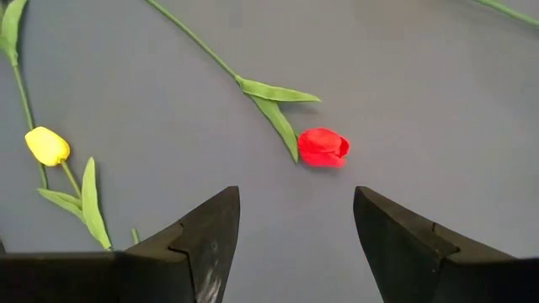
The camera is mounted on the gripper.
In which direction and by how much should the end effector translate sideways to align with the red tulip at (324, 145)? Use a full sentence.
The lateral move that lines the hand up with the red tulip at (324, 145) is 3 cm to the right.
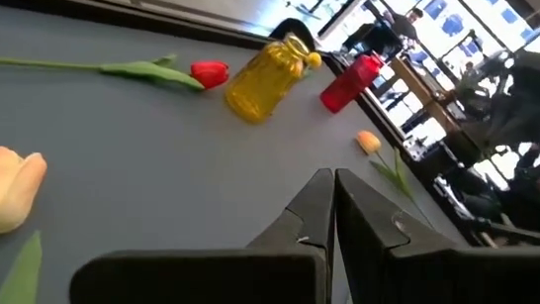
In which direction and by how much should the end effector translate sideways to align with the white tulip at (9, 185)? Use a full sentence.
The lateral move that lines the hand up with the white tulip at (9, 185) is 16 cm to the left.
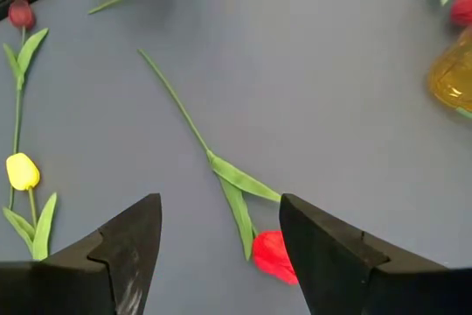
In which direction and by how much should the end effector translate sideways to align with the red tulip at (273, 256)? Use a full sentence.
The lateral move that lines the hand up with the red tulip at (273, 256) is 5 cm to the right.
